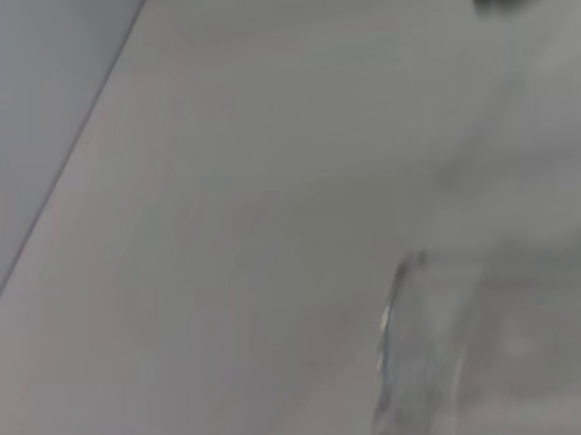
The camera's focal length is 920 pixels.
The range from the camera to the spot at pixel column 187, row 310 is 46.3 cm.
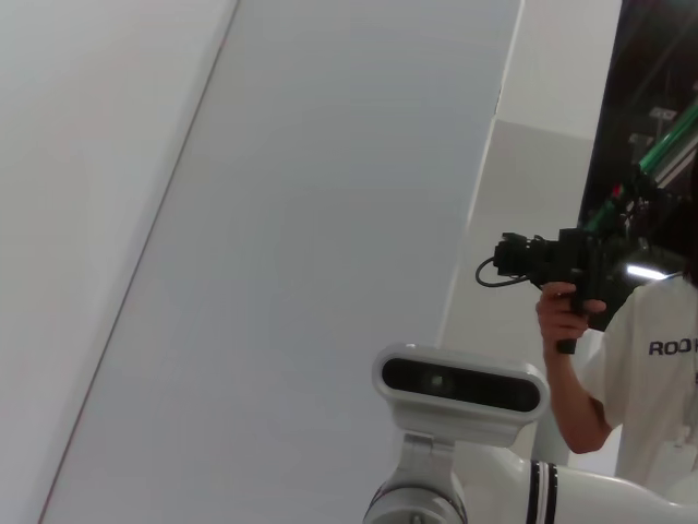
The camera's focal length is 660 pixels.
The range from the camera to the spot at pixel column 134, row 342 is 80.7 cm.
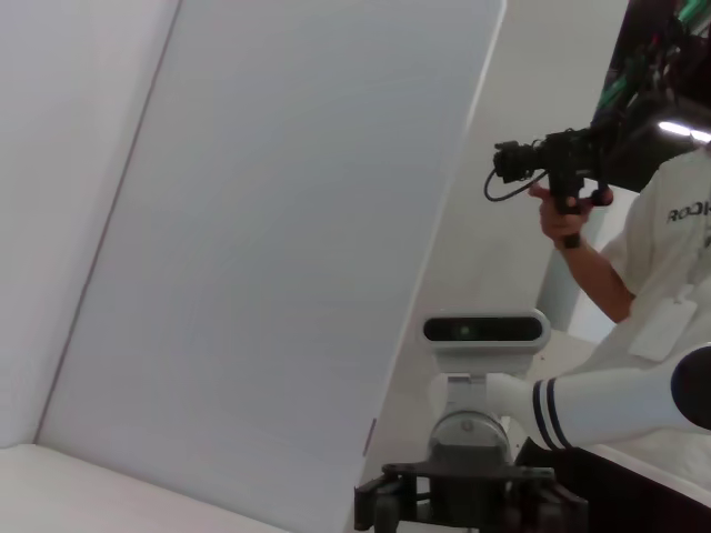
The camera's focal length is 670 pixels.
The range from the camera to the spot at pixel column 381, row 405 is 82.4 cm.
